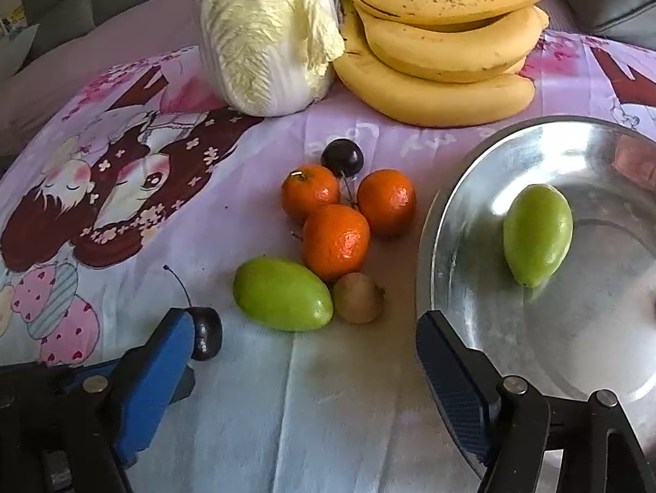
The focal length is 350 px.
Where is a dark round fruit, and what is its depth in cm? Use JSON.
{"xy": [344, 156], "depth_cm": 22.7}
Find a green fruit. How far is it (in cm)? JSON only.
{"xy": [277, 293], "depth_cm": 16.7}
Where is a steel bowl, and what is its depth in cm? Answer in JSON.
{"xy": [578, 334], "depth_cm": 13.3}
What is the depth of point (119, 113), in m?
0.387
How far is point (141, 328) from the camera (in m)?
0.204
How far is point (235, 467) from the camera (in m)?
0.139
